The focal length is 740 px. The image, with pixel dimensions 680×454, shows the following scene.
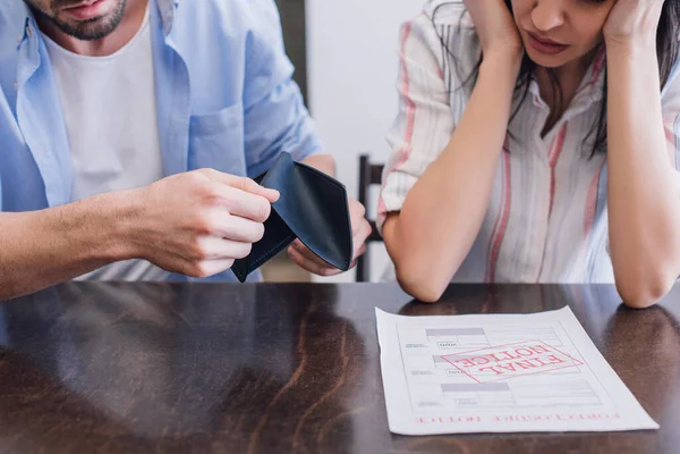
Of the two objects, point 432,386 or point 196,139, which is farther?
point 196,139

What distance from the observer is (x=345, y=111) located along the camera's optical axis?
2.67m

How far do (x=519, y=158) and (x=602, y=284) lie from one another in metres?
0.26

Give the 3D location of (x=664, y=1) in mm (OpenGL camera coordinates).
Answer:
(500, 347, -1138)

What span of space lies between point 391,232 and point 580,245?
13.1 inches

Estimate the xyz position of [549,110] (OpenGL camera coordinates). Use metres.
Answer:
(0.35, 0.19, -1.22)

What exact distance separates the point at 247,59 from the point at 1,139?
466 millimetres

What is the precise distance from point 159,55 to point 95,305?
515 mm

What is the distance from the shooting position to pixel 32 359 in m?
0.89

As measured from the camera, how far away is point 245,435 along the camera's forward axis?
2.34 feet

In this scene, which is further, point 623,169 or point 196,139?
point 196,139

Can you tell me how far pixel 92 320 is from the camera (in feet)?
3.29

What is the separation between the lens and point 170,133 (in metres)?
1.37

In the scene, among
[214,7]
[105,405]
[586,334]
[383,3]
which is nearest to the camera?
[105,405]

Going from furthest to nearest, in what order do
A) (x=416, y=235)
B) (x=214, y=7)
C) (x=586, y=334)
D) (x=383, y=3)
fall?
(x=383, y=3)
(x=214, y=7)
(x=416, y=235)
(x=586, y=334)

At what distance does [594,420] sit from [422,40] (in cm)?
76

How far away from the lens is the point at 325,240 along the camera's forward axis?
0.99 metres

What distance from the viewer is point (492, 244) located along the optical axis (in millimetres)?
1283

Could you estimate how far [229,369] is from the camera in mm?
854

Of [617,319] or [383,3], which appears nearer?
[617,319]

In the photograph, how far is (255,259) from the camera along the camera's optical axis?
0.98 metres

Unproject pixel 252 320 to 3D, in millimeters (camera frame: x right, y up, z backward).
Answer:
(-119, -126, -998)

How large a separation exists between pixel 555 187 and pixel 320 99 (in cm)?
153
